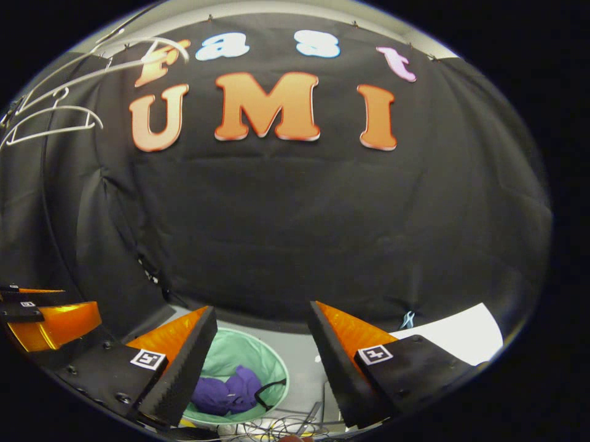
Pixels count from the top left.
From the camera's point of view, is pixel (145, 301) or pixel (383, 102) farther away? Pixel (145, 301).
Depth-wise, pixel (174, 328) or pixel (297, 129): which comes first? Pixel (174, 328).
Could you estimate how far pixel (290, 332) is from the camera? 100.0 centimetres.
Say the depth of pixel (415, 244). 83.7 centimetres.
